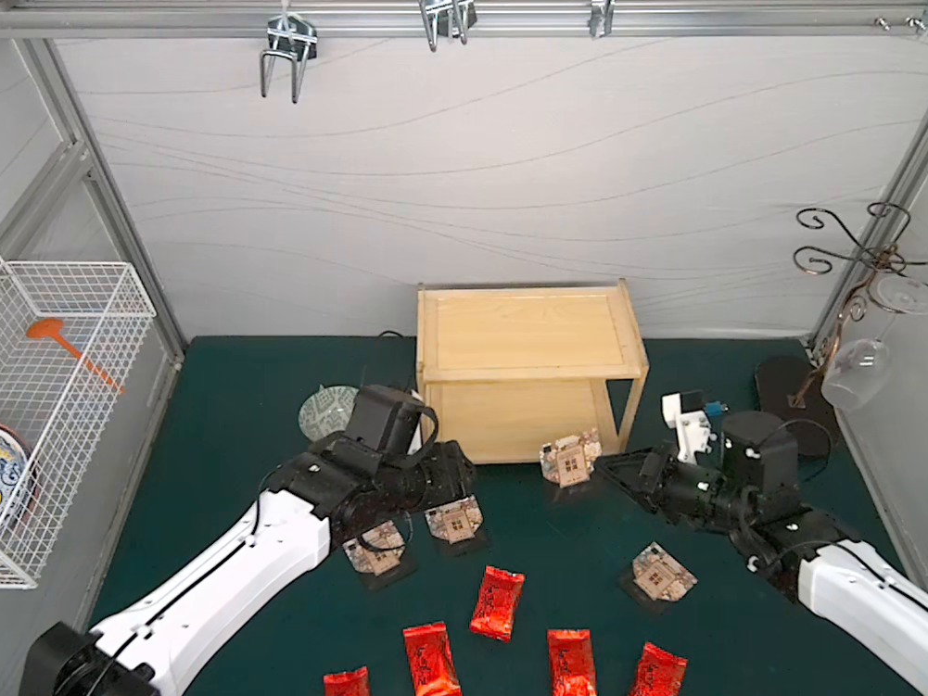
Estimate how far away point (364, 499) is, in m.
0.591
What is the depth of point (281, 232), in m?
1.076
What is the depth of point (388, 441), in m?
0.638
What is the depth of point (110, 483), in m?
1.071
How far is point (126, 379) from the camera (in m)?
0.758
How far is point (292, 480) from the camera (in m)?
0.580
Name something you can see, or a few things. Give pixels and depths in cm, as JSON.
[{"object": "white wire basket", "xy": [32, 363], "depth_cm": 77.4}, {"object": "orange plastic spatula", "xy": [45, 327], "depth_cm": 79.9}, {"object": "clear wine glass", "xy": [858, 366], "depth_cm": 90.9}, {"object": "metal scroll cup stand", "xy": [813, 260], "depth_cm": 87.7}]
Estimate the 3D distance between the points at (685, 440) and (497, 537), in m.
0.343
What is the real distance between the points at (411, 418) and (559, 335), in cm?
38.0
